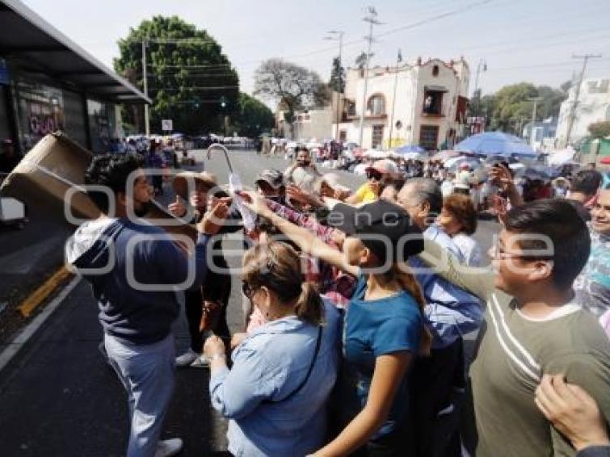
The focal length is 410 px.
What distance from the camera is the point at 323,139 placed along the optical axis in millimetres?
58013

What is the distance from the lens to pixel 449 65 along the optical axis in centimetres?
4245

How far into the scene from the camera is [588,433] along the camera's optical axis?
1.07 meters

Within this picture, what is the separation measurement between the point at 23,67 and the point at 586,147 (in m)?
47.0

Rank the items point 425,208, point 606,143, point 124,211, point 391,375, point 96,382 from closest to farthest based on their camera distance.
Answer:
1. point 391,375
2. point 124,211
3. point 425,208
4. point 96,382
5. point 606,143

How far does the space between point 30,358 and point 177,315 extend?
2.31 m

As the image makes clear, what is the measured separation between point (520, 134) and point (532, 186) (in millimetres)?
79977

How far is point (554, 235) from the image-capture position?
1367mm

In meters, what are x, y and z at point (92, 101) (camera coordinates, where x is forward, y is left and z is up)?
(20.87, 11.03, 6.60)

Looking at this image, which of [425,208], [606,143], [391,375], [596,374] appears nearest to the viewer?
[596,374]

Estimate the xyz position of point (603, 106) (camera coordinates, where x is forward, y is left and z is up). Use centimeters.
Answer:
(5008, -3572, 1466)

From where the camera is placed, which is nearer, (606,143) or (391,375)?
(391,375)

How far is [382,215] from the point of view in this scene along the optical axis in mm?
1718

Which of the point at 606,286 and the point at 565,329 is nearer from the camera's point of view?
the point at 565,329

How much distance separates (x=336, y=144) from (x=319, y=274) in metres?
38.1

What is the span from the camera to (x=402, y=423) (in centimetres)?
182

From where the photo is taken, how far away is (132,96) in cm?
2172

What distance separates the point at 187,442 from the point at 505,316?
7.69 feet

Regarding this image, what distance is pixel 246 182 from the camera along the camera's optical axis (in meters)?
18.2

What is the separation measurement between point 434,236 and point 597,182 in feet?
11.2

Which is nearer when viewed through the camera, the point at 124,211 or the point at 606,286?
the point at 124,211

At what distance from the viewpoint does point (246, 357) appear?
156cm

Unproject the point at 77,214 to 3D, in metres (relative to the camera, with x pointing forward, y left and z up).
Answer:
(2.47, 1.40, 0.09)
